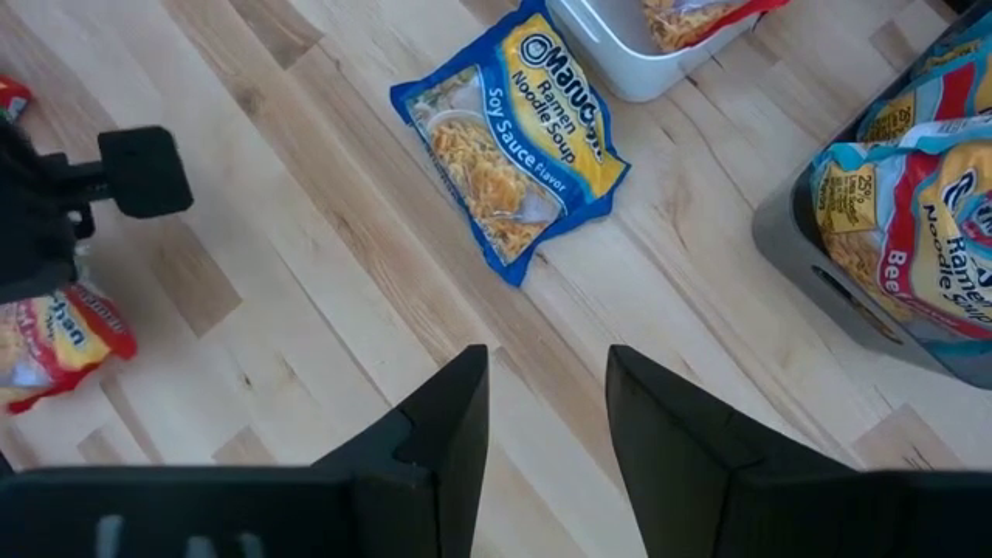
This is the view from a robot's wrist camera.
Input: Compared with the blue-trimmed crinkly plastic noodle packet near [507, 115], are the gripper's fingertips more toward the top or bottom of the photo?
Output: bottom
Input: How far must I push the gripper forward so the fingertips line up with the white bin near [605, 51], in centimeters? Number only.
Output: 22.3
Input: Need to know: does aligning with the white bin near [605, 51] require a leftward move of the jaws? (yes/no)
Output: no
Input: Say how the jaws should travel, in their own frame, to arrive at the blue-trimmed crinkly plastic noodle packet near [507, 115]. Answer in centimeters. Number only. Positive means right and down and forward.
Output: -0.7, -4.2, 24.0
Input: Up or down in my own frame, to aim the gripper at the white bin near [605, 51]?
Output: up
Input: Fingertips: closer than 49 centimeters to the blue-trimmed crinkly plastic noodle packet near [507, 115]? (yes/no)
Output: yes
